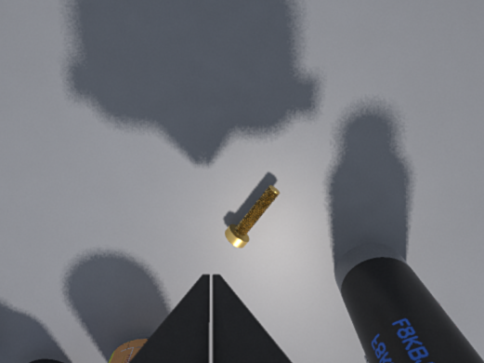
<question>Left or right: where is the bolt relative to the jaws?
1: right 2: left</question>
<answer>1</answer>
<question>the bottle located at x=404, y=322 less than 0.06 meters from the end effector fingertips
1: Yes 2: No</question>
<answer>2</answer>
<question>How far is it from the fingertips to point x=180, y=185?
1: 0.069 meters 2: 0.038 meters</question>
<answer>1</answer>
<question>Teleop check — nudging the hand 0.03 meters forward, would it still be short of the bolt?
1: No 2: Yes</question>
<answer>2</answer>
